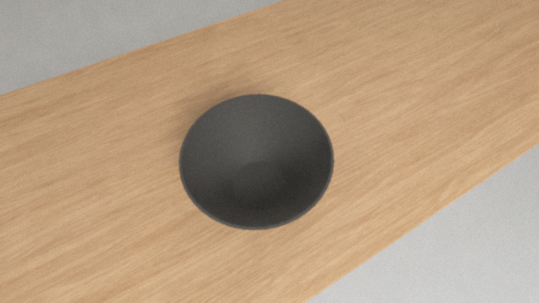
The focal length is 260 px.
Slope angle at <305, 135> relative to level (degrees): 66
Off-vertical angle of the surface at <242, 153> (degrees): 32
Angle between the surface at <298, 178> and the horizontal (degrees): 59
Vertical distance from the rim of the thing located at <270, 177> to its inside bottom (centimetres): 9.6
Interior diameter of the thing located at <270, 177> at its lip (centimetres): 17.5
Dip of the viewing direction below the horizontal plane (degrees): 60
